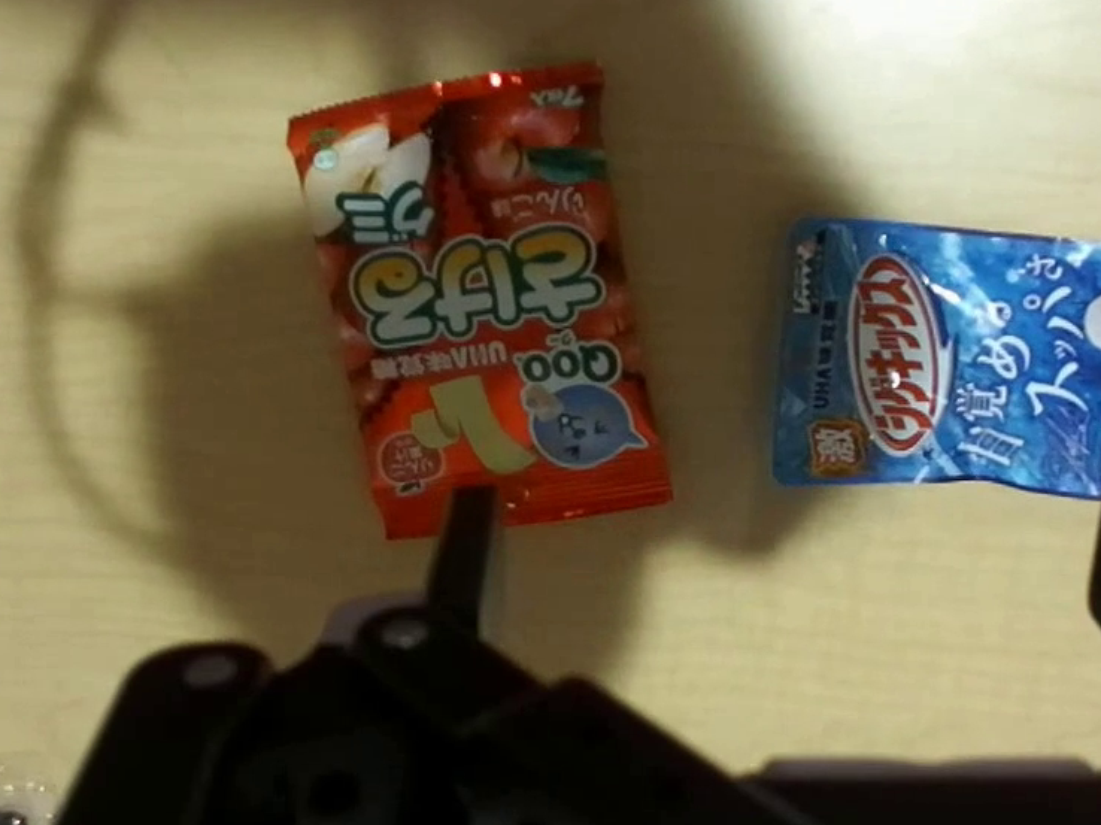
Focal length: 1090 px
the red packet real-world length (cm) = 14.5
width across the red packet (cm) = 9.4
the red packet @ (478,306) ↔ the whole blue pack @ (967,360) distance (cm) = 15.8
